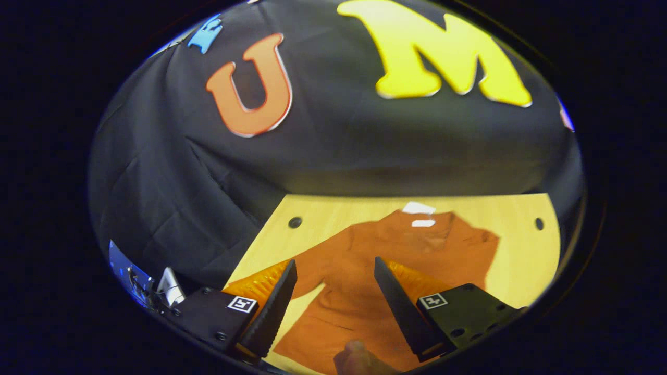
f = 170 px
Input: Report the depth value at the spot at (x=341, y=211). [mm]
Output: The spot at (x=341, y=211) is at a depth of 571mm.
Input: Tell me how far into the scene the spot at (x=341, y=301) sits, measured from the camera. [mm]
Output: In camera coordinates, the spot at (x=341, y=301) has a depth of 299mm.
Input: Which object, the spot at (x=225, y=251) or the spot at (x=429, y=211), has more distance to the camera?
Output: Ranking the spot at (x=225, y=251) and the spot at (x=429, y=211) by depth, the farther comes out as the spot at (x=225, y=251).
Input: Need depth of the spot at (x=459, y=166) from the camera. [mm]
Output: From the lens, the spot at (x=459, y=166) is about 348mm away.
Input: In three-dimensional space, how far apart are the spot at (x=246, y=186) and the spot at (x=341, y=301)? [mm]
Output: As the crow flies, the spot at (x=246, y=186) to the spot at (x=341, y=301) is 682mm.
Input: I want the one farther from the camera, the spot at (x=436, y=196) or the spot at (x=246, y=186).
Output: Of the spot at (x=436, y=196) and the spot at (x=246, y=186), the one sitting further away is the spot at (x=246, y=186).
